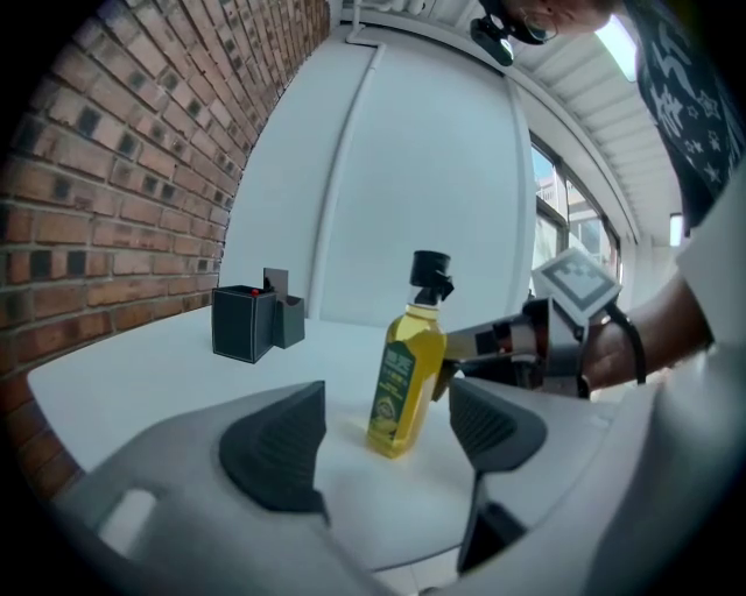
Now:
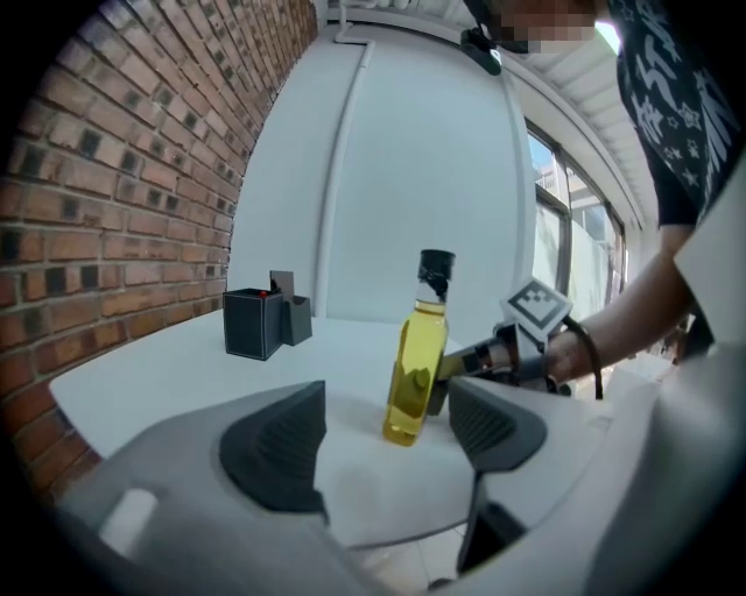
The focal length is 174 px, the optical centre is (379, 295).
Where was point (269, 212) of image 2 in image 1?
[267, 208]
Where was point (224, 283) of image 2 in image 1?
[216, 278]
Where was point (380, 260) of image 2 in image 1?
[378, 263]
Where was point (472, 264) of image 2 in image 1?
[469, 272]
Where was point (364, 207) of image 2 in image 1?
[364, 208]
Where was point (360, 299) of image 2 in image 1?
[356, 302]
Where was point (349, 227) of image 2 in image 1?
[348, 228]
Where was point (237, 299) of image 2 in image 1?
[227, 296]
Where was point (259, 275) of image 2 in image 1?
[253, 274]
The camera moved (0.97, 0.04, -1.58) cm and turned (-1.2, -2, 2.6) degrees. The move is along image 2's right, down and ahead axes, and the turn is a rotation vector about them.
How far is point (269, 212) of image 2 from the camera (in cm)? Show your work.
In image 1: (267, 208)
Lens distortion: too large to triangulate
Depth by eye ≈ 55.2 cm
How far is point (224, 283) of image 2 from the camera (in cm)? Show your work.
In image 1: (216, 278)
Lens distortion: too large to triangulate
Depth by eye ≈ 54.4 cm
